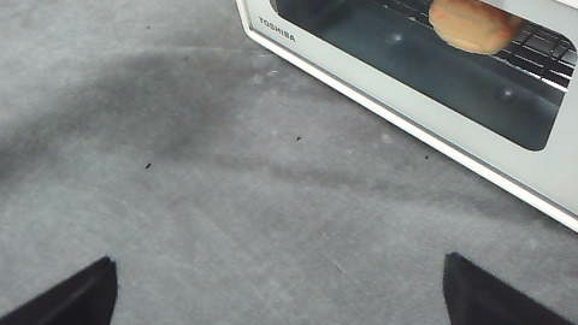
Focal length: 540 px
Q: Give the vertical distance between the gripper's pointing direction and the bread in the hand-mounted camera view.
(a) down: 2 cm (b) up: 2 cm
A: b
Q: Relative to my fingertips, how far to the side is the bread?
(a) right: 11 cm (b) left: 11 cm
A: a
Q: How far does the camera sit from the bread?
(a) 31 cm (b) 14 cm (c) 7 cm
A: a
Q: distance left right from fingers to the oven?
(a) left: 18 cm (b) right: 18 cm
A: b
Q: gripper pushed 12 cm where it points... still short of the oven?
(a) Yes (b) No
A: a
